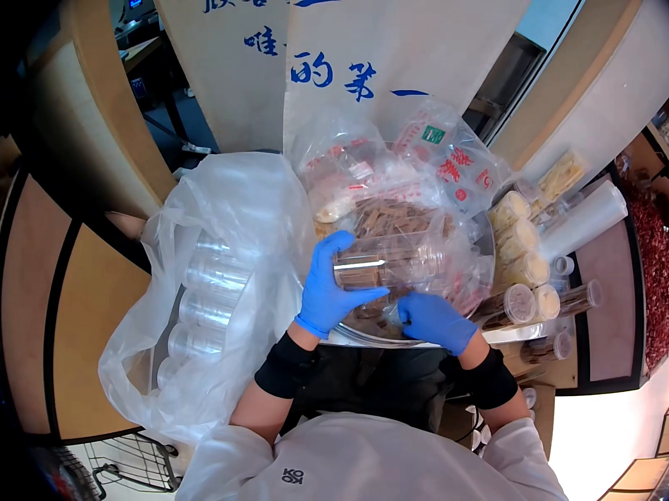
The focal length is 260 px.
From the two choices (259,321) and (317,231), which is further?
(317,231)

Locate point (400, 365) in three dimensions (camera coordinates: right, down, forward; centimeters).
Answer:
(14.8, 26.8, 53.9)

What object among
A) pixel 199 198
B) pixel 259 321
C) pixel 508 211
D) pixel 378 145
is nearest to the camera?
pixel 199 198

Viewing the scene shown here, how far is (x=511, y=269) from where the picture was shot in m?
0.45

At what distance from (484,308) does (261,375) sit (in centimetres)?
43.4

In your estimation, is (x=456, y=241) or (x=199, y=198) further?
(x=456, y=241)

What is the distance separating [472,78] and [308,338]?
0.68m

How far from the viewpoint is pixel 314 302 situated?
0.35m

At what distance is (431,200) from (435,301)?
28.9cm

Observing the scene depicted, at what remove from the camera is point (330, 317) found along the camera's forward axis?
355 millimetres

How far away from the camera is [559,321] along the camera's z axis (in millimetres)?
492

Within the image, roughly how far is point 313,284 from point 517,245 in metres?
0.42

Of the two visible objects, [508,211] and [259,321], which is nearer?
[259,321]

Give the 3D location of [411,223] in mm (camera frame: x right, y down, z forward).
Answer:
(162, -57, 526)

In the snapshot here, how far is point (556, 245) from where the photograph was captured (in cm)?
52.4

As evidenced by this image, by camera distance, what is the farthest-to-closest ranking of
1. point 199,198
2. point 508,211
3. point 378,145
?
point 378,145, point 508,211, point 199,198

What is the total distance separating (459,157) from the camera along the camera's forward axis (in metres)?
0.47

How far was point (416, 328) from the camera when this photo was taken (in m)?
0.39

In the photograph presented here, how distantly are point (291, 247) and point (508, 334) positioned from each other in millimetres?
525

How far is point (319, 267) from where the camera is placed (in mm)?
344

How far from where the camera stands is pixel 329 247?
1.120 feet

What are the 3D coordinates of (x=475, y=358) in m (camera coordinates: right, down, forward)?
(0.202, 0.162, 0.311)

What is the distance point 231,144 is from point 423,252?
1.02 metres
